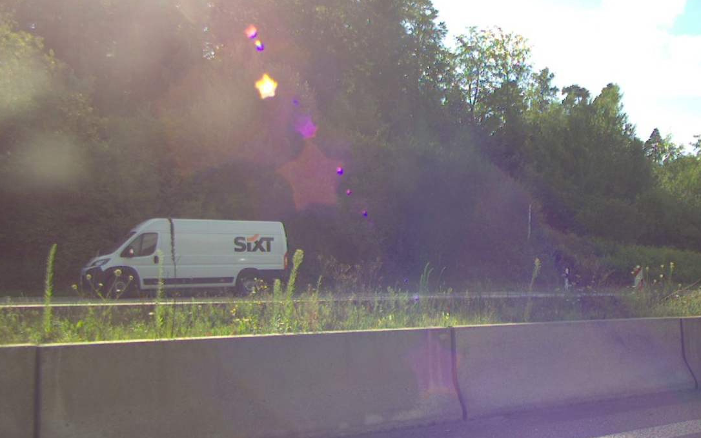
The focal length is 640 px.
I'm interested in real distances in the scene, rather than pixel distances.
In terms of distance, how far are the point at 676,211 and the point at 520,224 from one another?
35579mm

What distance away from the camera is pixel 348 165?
31796 millimetres

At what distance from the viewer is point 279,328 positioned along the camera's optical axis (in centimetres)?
563

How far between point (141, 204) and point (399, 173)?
1362 centimetres

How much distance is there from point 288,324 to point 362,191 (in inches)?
1001

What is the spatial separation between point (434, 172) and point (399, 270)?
5.61 metres

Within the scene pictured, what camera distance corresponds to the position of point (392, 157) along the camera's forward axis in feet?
109

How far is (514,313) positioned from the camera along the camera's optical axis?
719cm

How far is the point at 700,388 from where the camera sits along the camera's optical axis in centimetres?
726

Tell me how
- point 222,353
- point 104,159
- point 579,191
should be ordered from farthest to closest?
1. point 579,191
2. point 104,159
3. point 222,353

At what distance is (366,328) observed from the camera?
224 inches

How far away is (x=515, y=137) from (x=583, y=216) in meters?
20.2

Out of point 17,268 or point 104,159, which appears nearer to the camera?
point 17,268

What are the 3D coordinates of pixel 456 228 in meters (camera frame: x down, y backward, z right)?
(0.50, -34.58, 5.84)

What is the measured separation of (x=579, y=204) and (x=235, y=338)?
170 ft

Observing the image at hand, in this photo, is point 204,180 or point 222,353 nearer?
point 222,353

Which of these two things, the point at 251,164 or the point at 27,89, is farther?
the point at 251,164

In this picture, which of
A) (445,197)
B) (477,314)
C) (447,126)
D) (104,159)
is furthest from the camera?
(447,126)

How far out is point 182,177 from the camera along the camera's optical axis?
2702 centimetres

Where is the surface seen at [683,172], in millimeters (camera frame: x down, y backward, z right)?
(-4994, -68723, 37029)

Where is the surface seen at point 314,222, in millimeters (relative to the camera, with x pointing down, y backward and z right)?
(179, -30196, -1672)

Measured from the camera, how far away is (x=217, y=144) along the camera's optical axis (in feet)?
88.0

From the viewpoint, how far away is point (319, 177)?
29.5 metres
